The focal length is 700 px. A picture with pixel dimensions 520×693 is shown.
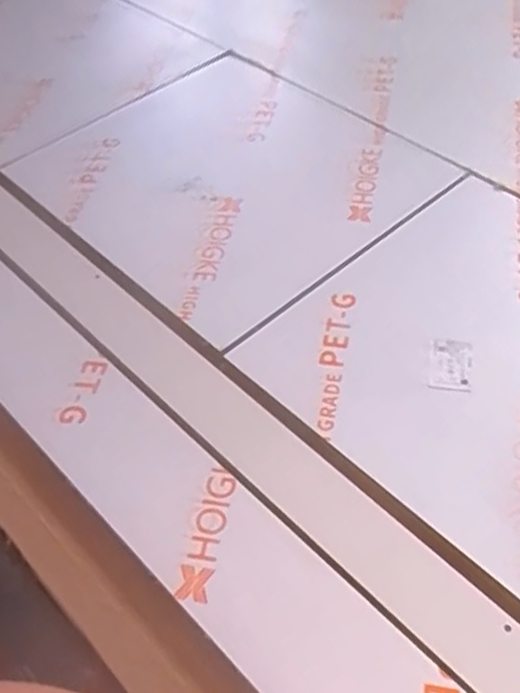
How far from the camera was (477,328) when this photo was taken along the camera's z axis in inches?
26.10

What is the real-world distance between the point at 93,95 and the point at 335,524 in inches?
28.66

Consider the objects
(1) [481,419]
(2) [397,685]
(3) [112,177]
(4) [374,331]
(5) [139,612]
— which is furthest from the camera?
(3) [112,177]

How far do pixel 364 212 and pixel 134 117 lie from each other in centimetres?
36.6

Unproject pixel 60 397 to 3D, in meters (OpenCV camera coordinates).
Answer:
(-0.182, 0.047, 0.641)

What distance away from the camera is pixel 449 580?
0.511 meters

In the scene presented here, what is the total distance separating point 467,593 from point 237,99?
0.725m

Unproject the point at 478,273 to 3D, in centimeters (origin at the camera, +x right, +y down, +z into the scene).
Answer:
(22.4, -7.4, 71.0)

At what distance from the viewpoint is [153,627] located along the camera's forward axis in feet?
1.680

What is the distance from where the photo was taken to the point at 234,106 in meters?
0.950

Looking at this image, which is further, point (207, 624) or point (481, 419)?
point (481, 419)

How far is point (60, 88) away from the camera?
1025mm

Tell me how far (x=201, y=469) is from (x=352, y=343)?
192 mm

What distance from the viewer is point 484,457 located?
0.576 m

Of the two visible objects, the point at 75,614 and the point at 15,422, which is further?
the point at 15,422

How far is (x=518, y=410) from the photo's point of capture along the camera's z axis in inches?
23.62

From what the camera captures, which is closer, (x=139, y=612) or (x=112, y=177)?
(x=139, y=612)

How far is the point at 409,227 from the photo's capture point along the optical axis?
77.3 centimetres

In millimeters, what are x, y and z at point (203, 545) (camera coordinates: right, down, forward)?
(-44, 155, 539)

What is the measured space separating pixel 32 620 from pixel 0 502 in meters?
0.105

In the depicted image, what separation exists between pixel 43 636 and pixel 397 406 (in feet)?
1.134

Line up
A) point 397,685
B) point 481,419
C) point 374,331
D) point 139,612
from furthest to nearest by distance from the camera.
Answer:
point 374,331 > point 481,419 > point 139,612 > point 397,685

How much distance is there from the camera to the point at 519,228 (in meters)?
0.751
